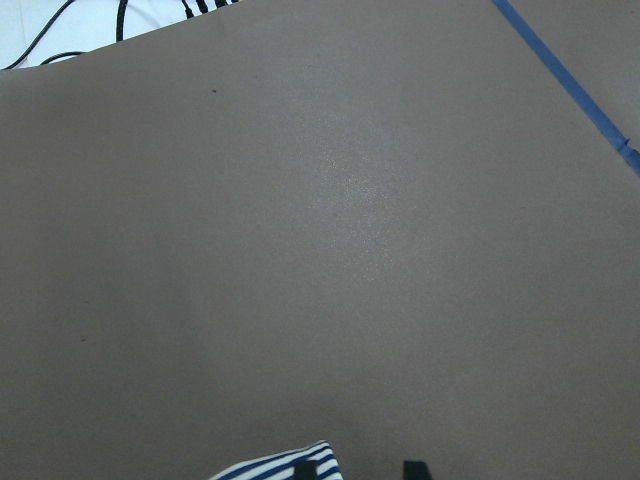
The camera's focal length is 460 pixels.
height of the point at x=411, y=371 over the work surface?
0.0 cm
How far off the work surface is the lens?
23.8 cm
